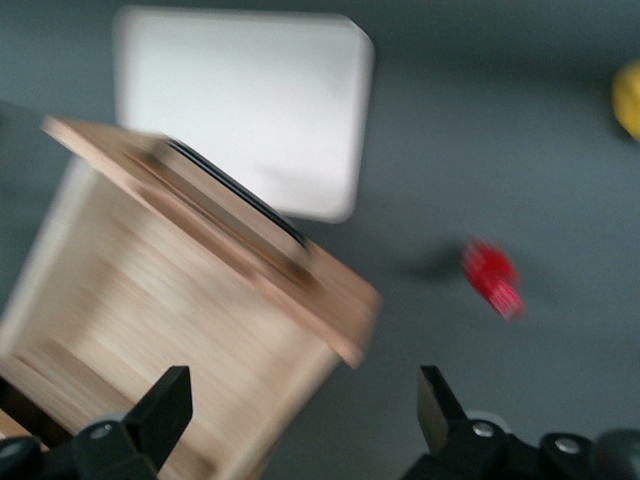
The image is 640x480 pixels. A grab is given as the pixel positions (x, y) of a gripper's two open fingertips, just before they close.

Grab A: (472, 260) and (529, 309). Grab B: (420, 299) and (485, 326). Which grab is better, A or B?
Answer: A

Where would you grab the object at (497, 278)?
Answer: [[477, 312], [513, 264]]

